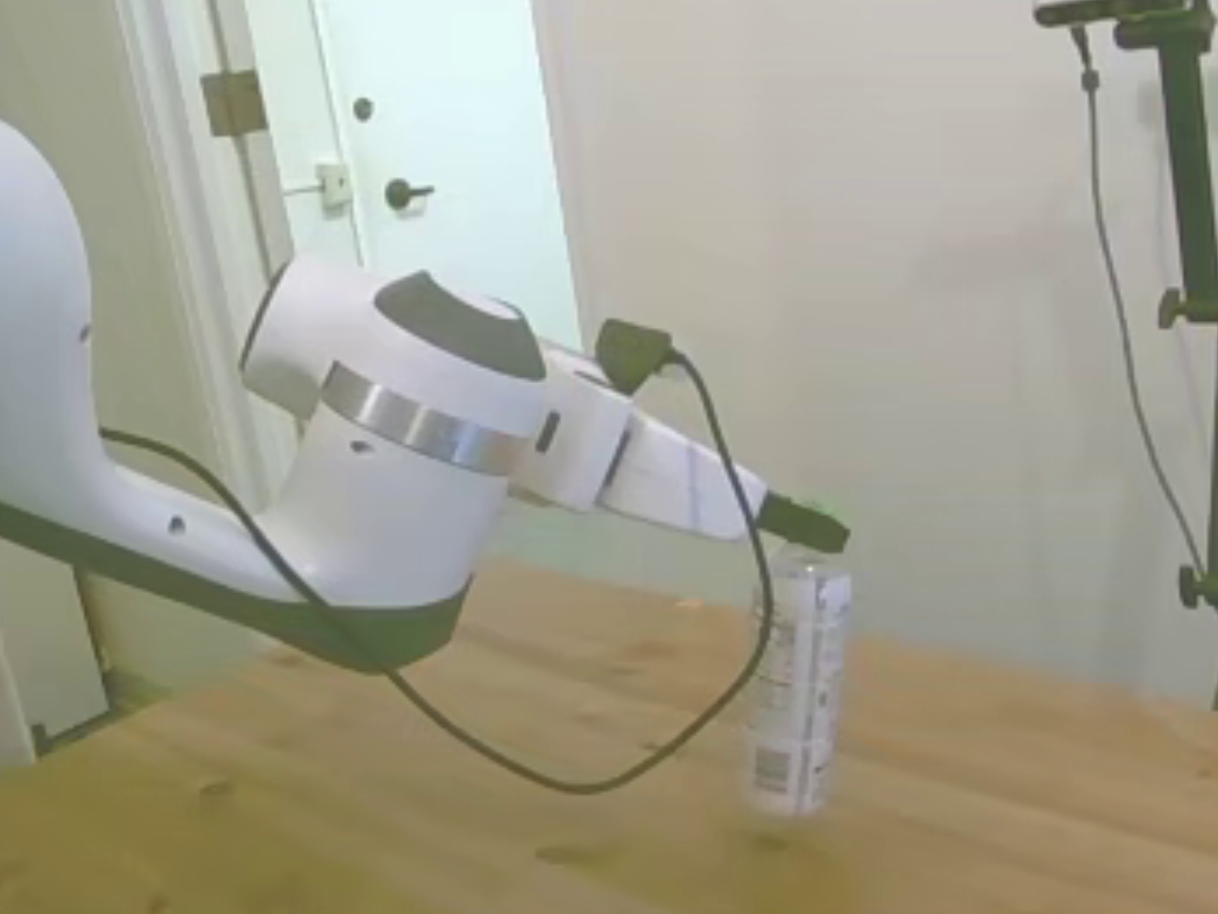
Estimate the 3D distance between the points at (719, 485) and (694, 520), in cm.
2.1
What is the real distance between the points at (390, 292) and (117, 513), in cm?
15.7
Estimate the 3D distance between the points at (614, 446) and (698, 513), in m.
0.054
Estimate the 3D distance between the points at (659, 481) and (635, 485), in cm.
1.2
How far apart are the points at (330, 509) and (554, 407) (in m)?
0.141
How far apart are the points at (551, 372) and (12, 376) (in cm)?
29.0
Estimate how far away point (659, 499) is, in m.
0.685
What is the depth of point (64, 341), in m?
0.490
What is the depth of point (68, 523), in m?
0.524
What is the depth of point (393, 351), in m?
0.601
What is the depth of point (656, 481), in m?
0.684
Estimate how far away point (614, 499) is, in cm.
68.7
